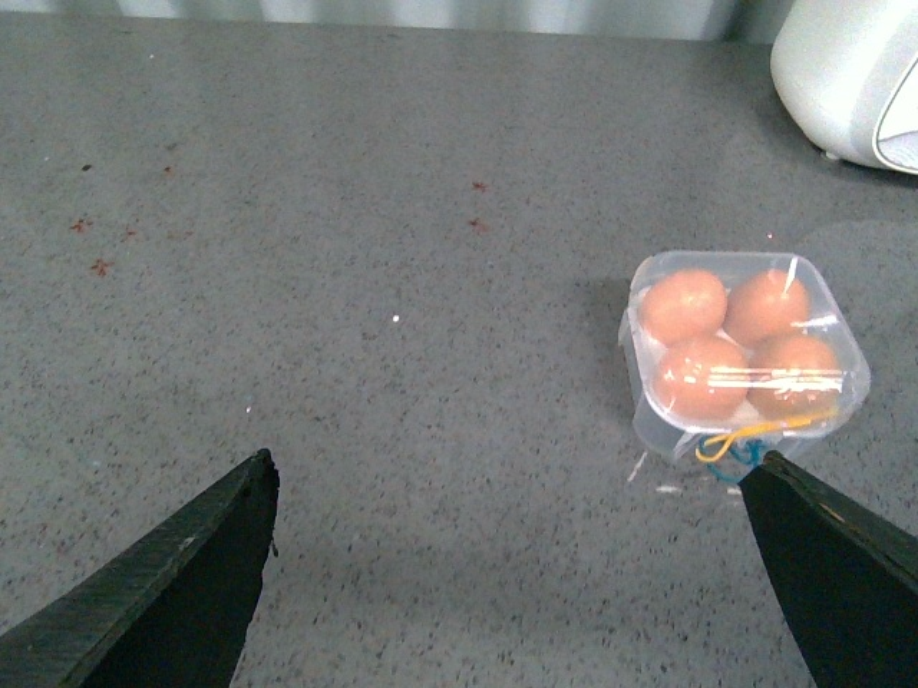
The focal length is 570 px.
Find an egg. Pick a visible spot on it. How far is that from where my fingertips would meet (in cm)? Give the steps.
Where the fingertips would meet: pixel (507, 473), depth ≈ 10.2 cm
Egg: pixel (683, 307), depth ≈ 28.8 cm
Ahead = object depth - fingertip depth = 28.8 - 10.2 = 18.6 cm
Right of the fingertips ≈ 10.5 cm
Down from the fingertips ≈ -4.4 cm
Total distance = √(ahead² + right² + down²) = √(18.6² + 10.5² + (-4.4)²) = 21.8 cm
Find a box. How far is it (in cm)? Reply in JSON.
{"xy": [795, 402], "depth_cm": 26.0}
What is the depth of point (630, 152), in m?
0.48
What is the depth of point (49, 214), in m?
0.41
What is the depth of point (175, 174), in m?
0.44
